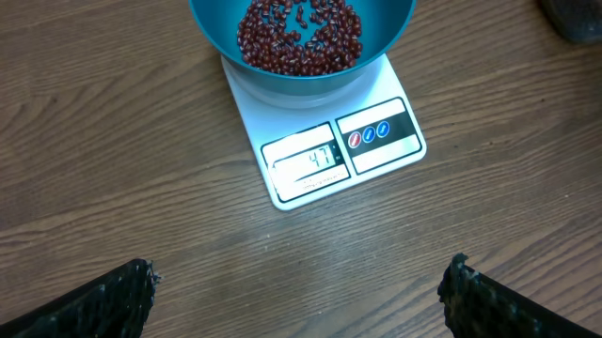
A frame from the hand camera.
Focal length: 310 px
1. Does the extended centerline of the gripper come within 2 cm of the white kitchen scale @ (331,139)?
No
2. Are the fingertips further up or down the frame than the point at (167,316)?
Up
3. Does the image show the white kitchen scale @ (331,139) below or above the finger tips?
Above
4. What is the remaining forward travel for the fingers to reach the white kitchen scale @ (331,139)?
19.3 cm
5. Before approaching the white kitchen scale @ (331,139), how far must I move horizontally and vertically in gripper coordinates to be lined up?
Right by 2.7 cm, down by 2.6 cm
